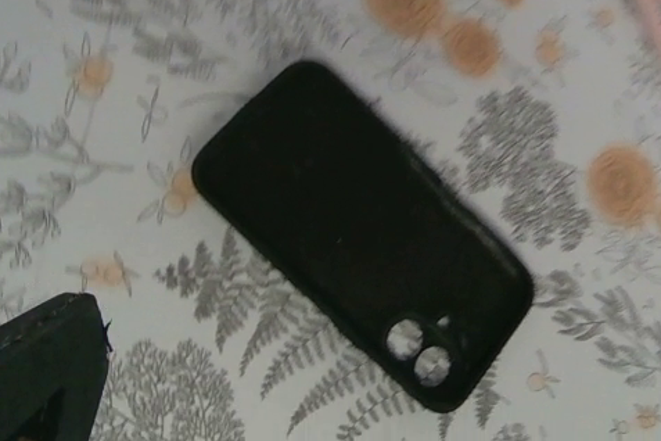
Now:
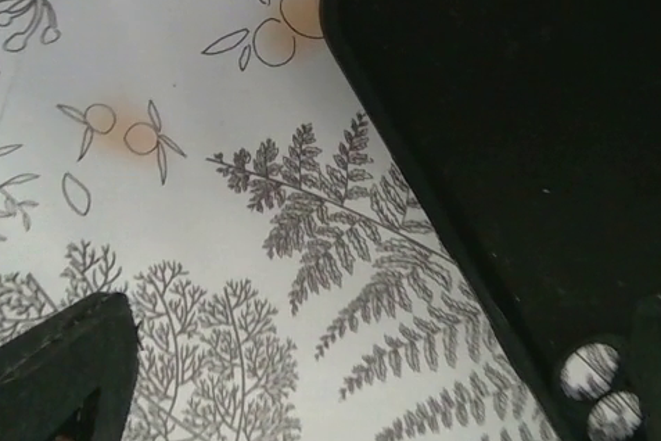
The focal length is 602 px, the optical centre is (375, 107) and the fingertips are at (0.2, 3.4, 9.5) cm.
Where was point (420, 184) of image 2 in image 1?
[270, 256]
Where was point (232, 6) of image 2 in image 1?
[146, 192]
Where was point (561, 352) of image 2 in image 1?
[382, 332]
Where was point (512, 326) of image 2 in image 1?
[347, 323]
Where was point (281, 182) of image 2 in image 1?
[195, 277]
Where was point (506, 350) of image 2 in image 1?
[351, 340]
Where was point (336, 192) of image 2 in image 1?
[226, 274]
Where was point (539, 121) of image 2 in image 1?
[324, 204]
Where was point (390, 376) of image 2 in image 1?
[287, 376]
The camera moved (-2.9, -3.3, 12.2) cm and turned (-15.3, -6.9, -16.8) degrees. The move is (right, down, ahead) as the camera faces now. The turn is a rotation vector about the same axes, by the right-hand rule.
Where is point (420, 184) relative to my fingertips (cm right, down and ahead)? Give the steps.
Same point in image 1: (270, 256)
Lens distortion: small
With the camera's turn undone = (270, 256) rotated by (15.3, 6.9, 16.8) degrees = (331, 69)
Disparity in y = 69 - 184 = -115 px
Pixels from centre = 69 - 107 = -38 px
Depth = (focal length · move down - pixels from centre · move ahead) / disparity = (602 · (-3.3) - (-38) · 12.2) / (-115) = (-1986.6 - (-463.6)) / (-115) = -1523 / (-115) = 13.2 cm
Right of the camera = (x - centre x) · depth / focal length = (420 - 375) · 13.2 / 602 = 1.0 cm
Down from the camera = (y - centre y) · depth / focal length = (184 - 107) · 13.2 / 602 = 1.7 cm
From the fingertips = (right, down, depth) - fingertips = (1.0, 1.7, 13.2) - (0.2, 3.4, 9.5) = (0.8, -1.7, 3.7) cm
Between the fingers? no
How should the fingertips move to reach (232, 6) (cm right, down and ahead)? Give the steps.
Same point in image 1: (146, 192)
Lens distortion: small
With the camera's turn undone = (146, 192) rotated by (15.3, 6.9, 16.8) degrees = (232, -26)
Disparity in y = -26 - 6 = -32 px
Pixels from centre = -26 - 107 = -133 px
Depth = (focal length · move down - pixels from centre · move ahead) / disparity = (602 · (-3.3) - (-133) · 12.2) / (-32) = (-1986.6 - (-1622.6)) / (-32) = -364 / (-32) = 11.4 cm
Right of the camera = (x - centre x) · depth / focal length = (232 - 375) · 11.4 / 602 = -2.7 cm
Down from the camera = (y - centre y) · depth / focal length = (6 - 107) · 11.4 / 602 = -1.9 cm
From the fingertips = (right, down, depth) - fingertips = (-2.7, -1.9, 11.4) - (0.2, 3.4, 9.5) = (-2.9, -5.3, 1.9) cm
Between the fingers? no
